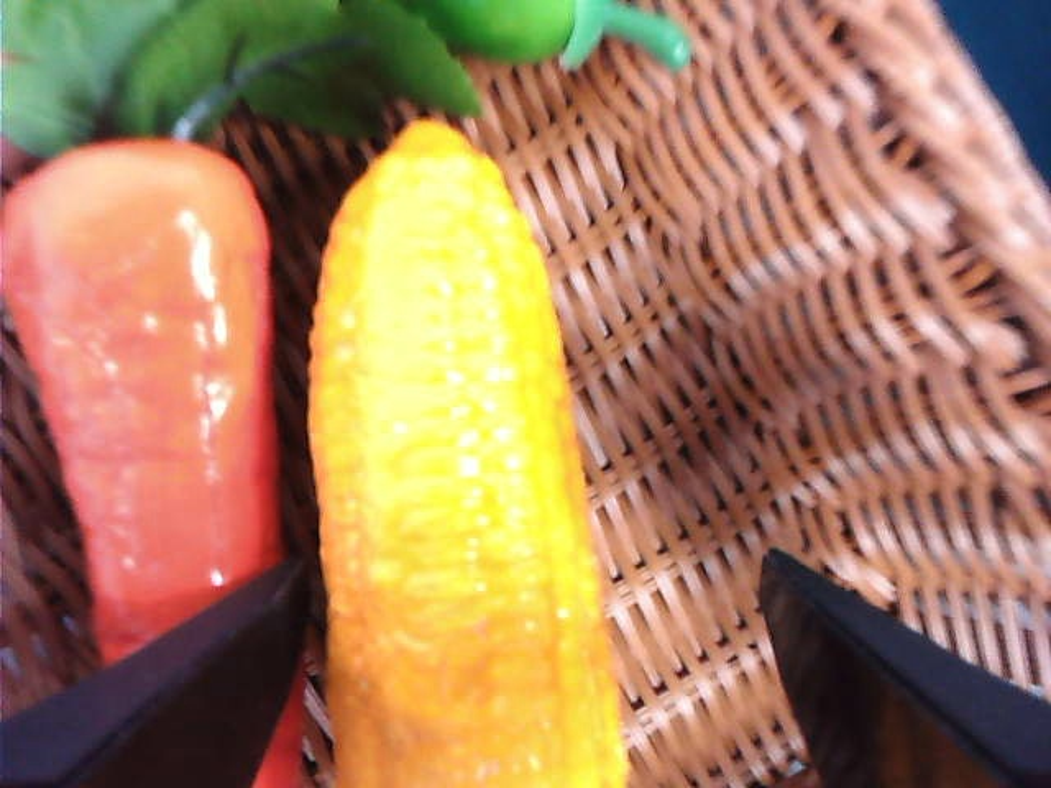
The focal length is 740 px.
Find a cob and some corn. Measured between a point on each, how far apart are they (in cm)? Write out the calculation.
Cob: at (527, 691), depth ≈ 10.9 cm
Corn: at (445, 494), depth ≈ 11.1 cm
Gap in the image plane ≈ 3.1 cm
Depth gap = 11.1 - 10.9 = 0.2 cm
Straight-line distance = √(gap in the image plane² + depth gap²) = √(3.1² + 0.2²) = 3.1 cm
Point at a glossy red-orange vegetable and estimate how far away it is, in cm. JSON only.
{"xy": [140, 361], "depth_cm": 11.5}
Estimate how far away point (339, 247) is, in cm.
12.1
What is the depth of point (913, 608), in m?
0.147
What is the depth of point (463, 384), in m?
0.113
